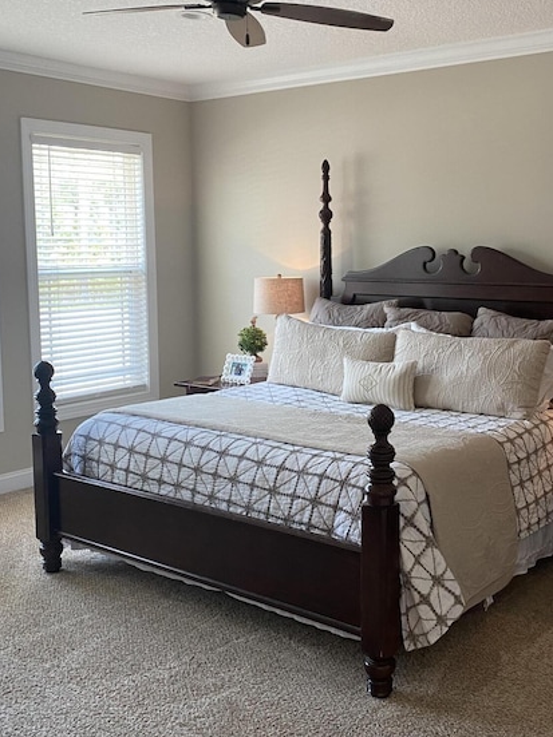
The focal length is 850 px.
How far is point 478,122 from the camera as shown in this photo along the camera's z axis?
474 cm

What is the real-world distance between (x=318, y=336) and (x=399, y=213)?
1.04m

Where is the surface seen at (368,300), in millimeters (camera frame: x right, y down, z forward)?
(569, -419, 5208)

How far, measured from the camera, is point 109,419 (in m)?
4.06

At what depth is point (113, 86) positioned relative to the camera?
18.5 feet

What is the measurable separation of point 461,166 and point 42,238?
260 cm

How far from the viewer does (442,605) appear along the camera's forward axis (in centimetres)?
296

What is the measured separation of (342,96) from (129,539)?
10.1ft

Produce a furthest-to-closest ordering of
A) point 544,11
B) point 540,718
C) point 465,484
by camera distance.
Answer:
point 544,11 > point 465,484 > point 540,718

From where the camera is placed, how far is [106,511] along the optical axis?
389 cm

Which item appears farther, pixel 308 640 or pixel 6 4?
pixel 6 4

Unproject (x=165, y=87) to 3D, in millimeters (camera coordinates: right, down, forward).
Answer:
(-771, -1960, 5963)

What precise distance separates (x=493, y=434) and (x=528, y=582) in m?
0.74

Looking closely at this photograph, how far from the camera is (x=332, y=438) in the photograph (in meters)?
3.51

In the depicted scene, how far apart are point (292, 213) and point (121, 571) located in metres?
2.72

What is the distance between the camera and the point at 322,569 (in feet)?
10.1

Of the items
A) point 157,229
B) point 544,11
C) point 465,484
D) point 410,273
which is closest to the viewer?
point 465,484

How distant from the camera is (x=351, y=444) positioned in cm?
339

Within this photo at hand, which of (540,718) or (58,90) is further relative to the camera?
(58,90)

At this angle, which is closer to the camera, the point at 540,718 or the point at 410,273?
the point at 540,718

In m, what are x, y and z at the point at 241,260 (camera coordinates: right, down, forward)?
(-0.24, -0.77, 6.07)

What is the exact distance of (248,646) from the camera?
3275 millimetres

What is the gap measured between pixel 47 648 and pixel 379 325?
2.53 m
